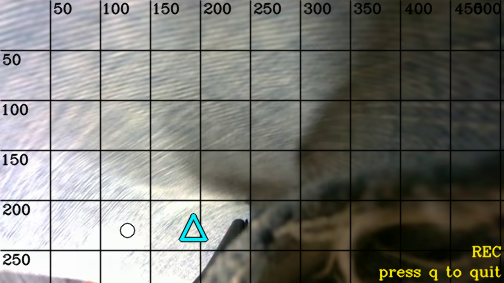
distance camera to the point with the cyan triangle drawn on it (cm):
11.2
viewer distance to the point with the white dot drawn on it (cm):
11.5
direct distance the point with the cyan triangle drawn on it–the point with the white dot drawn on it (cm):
3.1
